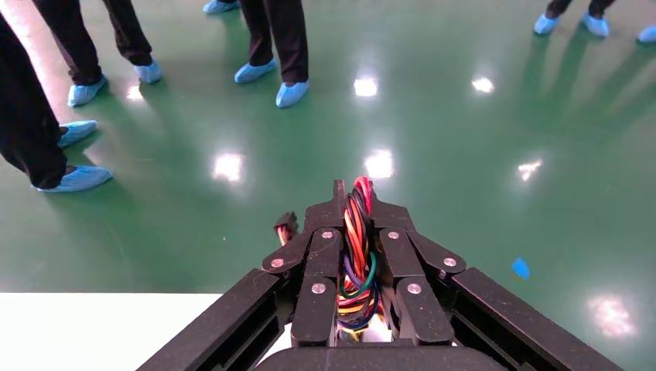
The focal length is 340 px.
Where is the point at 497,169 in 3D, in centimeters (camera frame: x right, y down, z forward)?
(76.4, -9.0, 154.2)

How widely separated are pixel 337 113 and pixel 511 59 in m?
1.236

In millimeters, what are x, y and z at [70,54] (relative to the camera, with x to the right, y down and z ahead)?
(-1340, -697, 1724)

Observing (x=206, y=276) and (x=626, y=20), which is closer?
(x=206, y=276)

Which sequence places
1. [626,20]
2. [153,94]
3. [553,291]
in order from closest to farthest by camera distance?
1. [553,291]
2. [153,94]
3. [626,20]

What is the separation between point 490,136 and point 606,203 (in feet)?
1.840

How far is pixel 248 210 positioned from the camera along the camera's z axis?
1420 millimetres

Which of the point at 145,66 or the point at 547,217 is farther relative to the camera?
the point at 145,66

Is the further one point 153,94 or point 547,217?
point 153,94

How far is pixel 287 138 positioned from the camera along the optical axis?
1710 mm

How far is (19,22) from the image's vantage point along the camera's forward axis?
2.487 metres

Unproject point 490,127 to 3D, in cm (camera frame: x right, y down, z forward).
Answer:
(82.4, -31.6, 172.6)

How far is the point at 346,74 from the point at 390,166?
0.807 meters

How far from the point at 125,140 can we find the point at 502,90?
6.798 feet

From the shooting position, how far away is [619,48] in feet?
7.303

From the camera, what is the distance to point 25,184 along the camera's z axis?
149.4cm

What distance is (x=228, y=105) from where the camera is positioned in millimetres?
1895

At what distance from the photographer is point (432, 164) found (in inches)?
61.98

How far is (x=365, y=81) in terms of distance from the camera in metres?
2.024

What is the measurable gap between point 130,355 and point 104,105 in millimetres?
1924

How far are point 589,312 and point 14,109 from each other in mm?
2103

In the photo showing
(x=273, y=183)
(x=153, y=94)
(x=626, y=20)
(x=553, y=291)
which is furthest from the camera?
(x=626, y=20)

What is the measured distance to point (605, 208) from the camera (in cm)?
139.3
